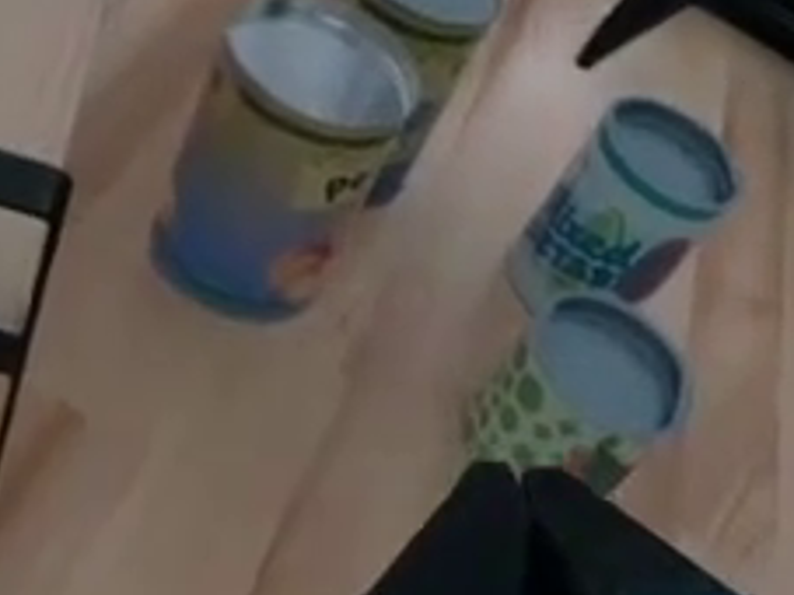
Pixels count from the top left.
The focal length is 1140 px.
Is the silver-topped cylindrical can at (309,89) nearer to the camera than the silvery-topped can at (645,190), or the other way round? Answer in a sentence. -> The silver-topped cylindrical can is closest.
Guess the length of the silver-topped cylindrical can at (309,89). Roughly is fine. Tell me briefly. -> Best guess, 12 centimetres.
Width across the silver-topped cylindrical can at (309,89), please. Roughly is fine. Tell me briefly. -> Around 6 centimetres across.
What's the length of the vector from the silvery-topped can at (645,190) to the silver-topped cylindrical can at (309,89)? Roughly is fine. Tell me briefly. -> Approximately 15 centimetres.
